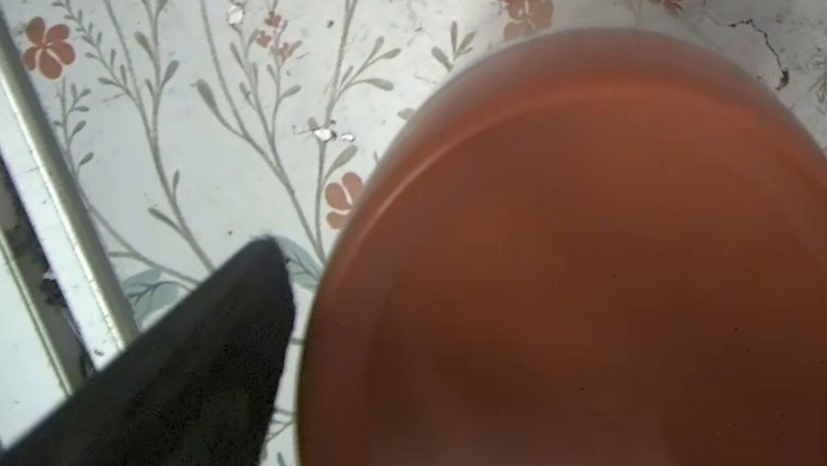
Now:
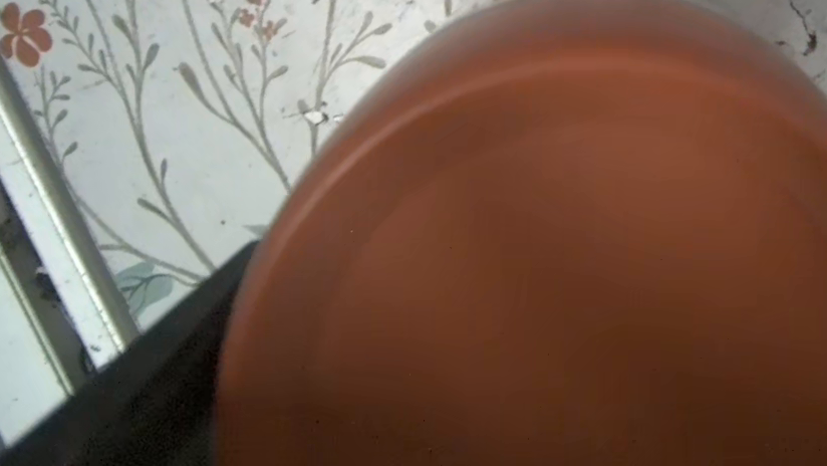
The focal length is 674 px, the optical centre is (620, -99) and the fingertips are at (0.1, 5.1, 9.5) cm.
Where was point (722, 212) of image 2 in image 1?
[720, 217]
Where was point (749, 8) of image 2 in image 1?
[731, 45]
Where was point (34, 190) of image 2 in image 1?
[48, 197]
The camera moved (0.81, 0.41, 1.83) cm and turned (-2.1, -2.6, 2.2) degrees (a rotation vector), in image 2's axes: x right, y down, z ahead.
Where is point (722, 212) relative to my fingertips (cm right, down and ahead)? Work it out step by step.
In image 1: (720, 217)
Lens distortion: small
With the camera's turn undone = (720, 217) rotated by (2.1, 2.6, -2.2) degrees = (761, 185)
Parallax in x = 761 - 722 = 39 px
Pixels from centre = 761 - 620 = 141 px
Depth = (focal length * move right - pixels from centre * move ahead) / parallax = (674 * 0.81 - 141 * 1.83) / 39 = (545.94 - 258.03) / 39 = 287.91 / 39 = 7.4 cm
Right of the camera: about 1.1 cm
Down from the camera: about 3.2 cm
Offset = (right, down, depth) - fingertips = (1.1, 3.2, 7.4) - (0.1, 5.1, 9.5) = (1.0, -1.9, -2.1) cm
If I closed now, would that point be between the fingertips? no
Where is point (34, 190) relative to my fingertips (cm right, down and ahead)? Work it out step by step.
In image 1: (48, 197)
Lens distortion: small
With the camera's turn undone = (48, 197) rotated by (2.1, 2.6, -2.2) degrees = (117, 178)
Parallax in x = 117 - 34 = 83 px
Pixels from centre = 117 - 620 = -503 px
Depth = (focal length * move right - pixels from centre * move ahead) / parallax = (674 * 0.81 - (-503) * 1.83) / 83 = (545.94 - (-920.49)) / 83 = 1466.43 / 83 = 17.7 cm
Right of the camera: about -15.4 cm
Down from the camera: about 7.1 cm
Offset = (right, down, depth) - fingertips = (-15.4, 7.1, 17.7) - (0.1, 5.1, 9.5) = (-15.5, 2.0, 8.2) cm
If I closed now, would that point be between the fingertips? no
